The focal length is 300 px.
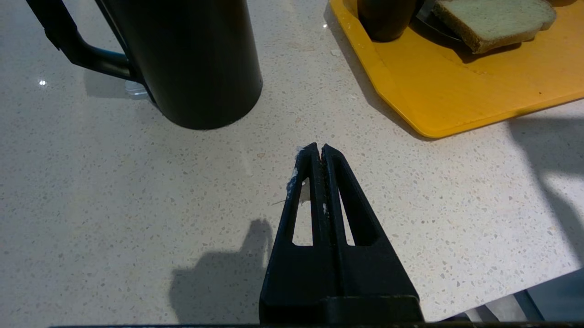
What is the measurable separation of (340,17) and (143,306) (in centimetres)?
40.9

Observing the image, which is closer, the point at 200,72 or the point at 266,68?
the point at 200,72

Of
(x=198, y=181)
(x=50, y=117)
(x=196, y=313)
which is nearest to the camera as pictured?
(x=196, y=313)

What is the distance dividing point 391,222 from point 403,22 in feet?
0.884

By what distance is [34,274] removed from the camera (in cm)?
27.6

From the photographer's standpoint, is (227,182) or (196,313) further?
(227,182)

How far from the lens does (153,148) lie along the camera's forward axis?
335mm

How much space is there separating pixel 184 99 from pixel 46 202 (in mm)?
184

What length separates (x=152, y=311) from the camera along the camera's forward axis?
26.2cm

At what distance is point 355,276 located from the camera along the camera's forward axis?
0.250ft

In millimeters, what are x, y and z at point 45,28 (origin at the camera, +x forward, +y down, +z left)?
(257, -122, 218)

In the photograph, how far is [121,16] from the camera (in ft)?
0.727

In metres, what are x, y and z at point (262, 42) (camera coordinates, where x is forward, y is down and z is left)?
(0.410, -0.174, 0.041)

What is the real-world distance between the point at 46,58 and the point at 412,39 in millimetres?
506

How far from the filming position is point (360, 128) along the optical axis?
0.349 metres

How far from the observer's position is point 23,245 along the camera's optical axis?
0.287 m

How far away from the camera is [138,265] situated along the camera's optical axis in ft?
0.916

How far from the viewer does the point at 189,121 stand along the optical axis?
333 mm

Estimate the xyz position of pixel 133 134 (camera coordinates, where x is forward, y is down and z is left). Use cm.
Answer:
(34.3, -3.7, 18.6)

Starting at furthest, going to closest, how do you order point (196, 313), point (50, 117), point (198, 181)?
point (50, 117)
point (198, 181)
point (196, 313)

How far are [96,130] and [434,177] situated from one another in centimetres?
39.6

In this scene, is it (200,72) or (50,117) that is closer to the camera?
(200,72)

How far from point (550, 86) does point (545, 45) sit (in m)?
0.076
